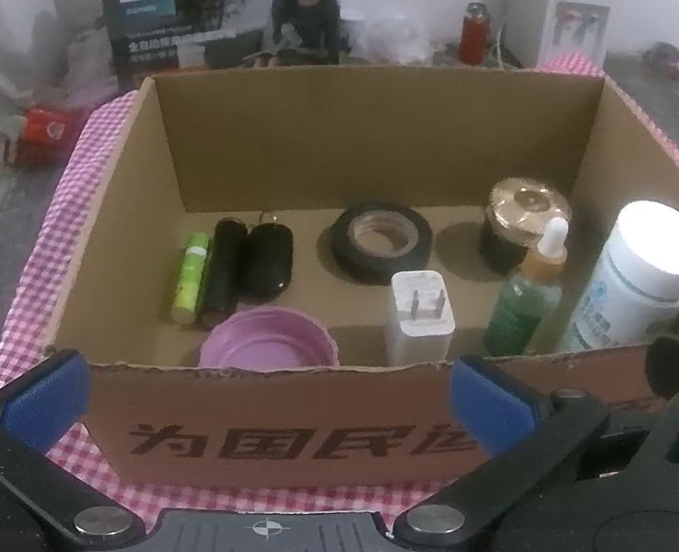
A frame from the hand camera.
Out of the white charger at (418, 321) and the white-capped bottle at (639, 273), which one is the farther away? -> The white charger is farther.
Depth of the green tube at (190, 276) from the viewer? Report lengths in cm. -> It's 33.2 centimeters away.
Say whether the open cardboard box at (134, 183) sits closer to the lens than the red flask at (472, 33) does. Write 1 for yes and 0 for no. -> 1
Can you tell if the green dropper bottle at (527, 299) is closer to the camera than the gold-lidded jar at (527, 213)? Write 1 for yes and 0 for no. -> 1
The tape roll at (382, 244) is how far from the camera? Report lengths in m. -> I'd say 0.372 meters.
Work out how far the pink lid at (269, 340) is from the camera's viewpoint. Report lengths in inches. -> 12.1 inches or so.
